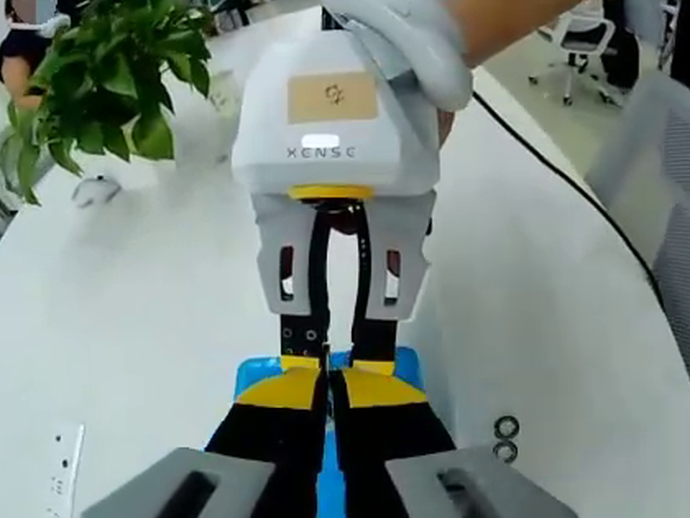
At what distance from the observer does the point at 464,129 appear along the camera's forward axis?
0.441 metres

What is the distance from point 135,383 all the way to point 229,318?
12.5 centimetres

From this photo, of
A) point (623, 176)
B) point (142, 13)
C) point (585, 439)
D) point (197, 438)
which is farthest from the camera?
point (142, 13)

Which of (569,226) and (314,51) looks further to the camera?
(569,226)

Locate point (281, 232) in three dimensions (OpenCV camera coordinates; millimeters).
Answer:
(-30, -12, 162)

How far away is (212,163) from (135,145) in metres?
0.143

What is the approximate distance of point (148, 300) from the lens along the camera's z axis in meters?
0.357

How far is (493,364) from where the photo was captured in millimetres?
247

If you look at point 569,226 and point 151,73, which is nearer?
point 569,226

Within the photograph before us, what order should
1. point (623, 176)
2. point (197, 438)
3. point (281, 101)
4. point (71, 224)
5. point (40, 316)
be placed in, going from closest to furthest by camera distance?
point (281, 101)
point (197, 438)
point (623, 176)
point (40, 316)
point (71, 224)

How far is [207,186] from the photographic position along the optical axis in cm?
47.5

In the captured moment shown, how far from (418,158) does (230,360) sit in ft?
0.853

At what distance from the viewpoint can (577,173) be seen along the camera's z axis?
0.344 metres

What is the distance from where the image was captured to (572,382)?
0.715ft

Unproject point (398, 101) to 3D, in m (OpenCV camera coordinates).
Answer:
(0.017, -0.049, 0.099)

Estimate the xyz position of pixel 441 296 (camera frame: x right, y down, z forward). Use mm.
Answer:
(84, 34, 295)

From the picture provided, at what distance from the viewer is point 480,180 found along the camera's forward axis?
0.373 meters

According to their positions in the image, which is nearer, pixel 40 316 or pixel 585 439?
pixel 585 439

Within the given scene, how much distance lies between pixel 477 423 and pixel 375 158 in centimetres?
21.8

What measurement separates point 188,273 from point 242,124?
12.54 inches

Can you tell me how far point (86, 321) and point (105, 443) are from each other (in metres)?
0.175

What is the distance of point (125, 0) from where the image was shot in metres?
0.314

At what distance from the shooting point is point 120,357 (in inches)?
12.22
